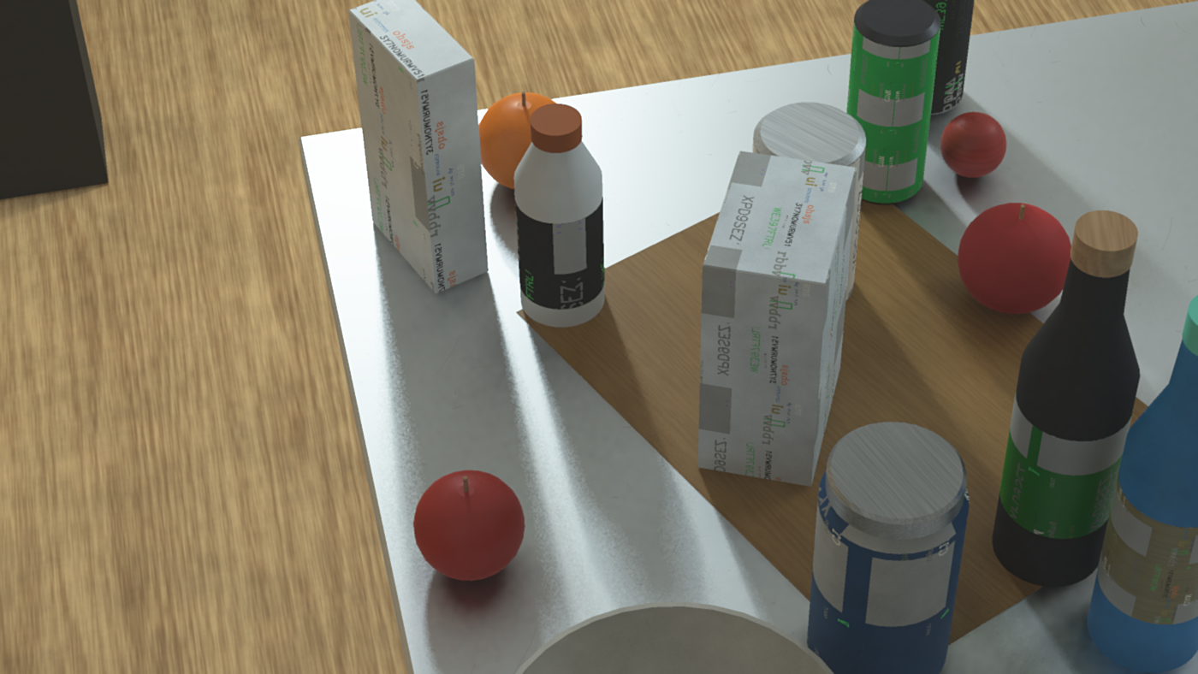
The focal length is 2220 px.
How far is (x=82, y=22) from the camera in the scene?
2911mm

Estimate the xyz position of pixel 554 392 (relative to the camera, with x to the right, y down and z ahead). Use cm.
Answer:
(-2.7, 3.3, 132.1)

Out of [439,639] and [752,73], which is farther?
[752,73]

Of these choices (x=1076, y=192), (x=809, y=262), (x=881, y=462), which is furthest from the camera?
(x=1076, y=192)

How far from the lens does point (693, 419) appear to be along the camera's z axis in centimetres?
130.2

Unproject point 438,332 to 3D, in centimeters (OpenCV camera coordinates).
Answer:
(-9.8, -0.3, 135.9)

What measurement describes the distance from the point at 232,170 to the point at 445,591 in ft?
5.104

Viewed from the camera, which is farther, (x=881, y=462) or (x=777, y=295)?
(x=777, y=295)

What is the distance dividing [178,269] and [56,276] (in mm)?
139

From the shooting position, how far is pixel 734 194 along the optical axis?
120.6 cm

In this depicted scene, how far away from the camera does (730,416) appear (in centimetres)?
123.8

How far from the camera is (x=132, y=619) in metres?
2.187

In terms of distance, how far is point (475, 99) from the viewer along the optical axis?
1.303 metres

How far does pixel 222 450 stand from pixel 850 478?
1.378m

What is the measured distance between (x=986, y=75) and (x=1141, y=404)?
0.324m

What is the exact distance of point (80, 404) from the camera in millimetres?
2402

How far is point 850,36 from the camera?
286.3 cm
